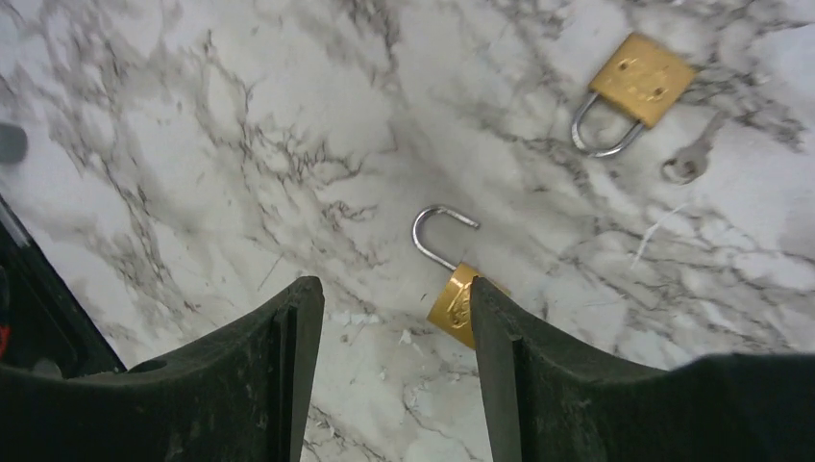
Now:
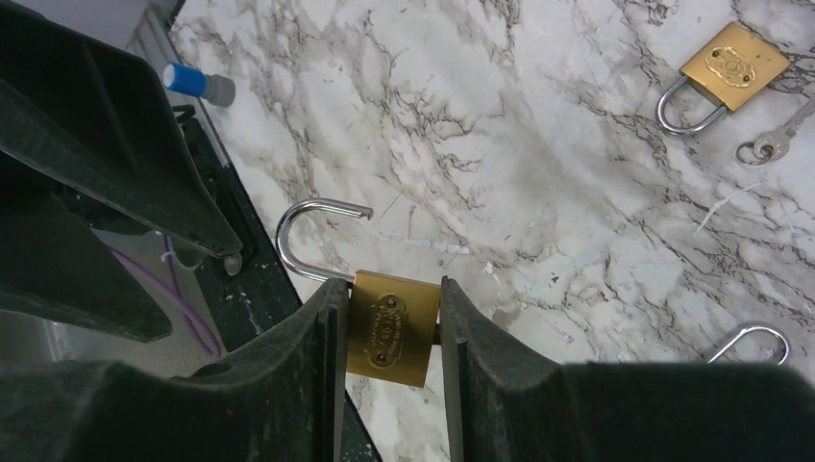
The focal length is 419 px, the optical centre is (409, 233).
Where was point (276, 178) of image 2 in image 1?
[103, 254]
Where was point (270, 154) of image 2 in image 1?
[91, 222]
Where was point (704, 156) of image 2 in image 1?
[629, 178]
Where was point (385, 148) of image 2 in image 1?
[252, 202]
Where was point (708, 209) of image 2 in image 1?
[642, 236]
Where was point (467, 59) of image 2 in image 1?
[343, 85]
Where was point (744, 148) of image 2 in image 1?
[667, 166]
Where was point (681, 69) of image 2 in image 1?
[591, 85]
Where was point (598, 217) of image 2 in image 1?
[525, 259]
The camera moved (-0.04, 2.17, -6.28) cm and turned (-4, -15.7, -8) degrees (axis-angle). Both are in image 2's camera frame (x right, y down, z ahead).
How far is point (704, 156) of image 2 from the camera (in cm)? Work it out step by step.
Match in image 1: (629, 178)
Lens distortion: small
Corrected for the turn = (629, 178) rotated by (4, 15.7, 8) degrees = (819, 180)
Disparity in x = 819 − 704 = 115 px
Pixels from centre = 819 − 409 = 410 px
Depth = (focal length × move right − pixels from centre × move ahead) / disparity = (419 × (-0.04) − 410 × (-6.28)) / 115 = (-16.76 − (-2574.8)) / 115 = 2558.04 / 115 = 22.2 cm
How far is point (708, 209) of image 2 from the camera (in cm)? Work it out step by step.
Match in image 1: (642, 236)
Lens distortion: small
Corrected for the turn = (642, 236) rotated by (4, 15.7, 8) degrees = (823, 253)
Disparity in x = 823 − 708 = 115 px
Pixels from centre = 823 − 409 = 414 px
Depth = (focal length × move right − pixels from centre × move ahead) / disparity = (419 × (-0.04) − 414 × (-6.28)) / 115 = (-16.76 − (-2599.92)) / 115 = 2583.16 / 115 = 22.5 cm
